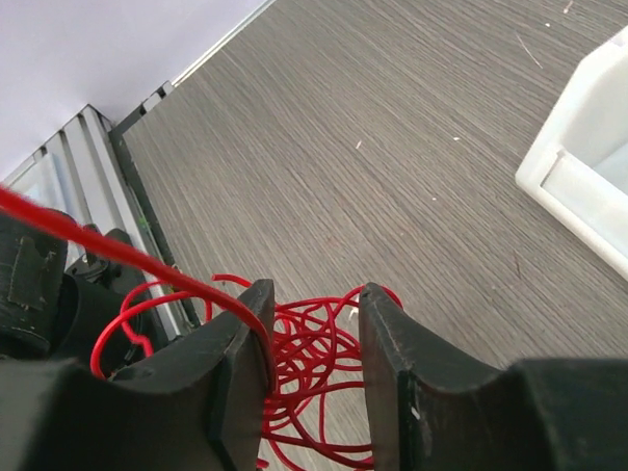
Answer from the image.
Along the camera's viewing axis, the point at [183, 192] is 39.0 cm out.
Along the camera's viewing axis, the point at [233, 436] is 7.7 cm out.
Along the camera's viewing axis, the point at [16, 120] is 50.1 cm out.
Along the camera's viewing axis, the point at [53, 291] is 25.3 cm out.
Along the camera's viewing axis, the point at [250, 232] is 33.8 cm out.
Along the camera's viewing axis, the point at [220, 68] is 44.5 cm out.
Straight-line distance, the point at [53, 291] to the point at [259, 179]: 16.5 cm.
The direct distance between the point at [16, 120] and the point at [233, 436] works out to 55.3 cm.
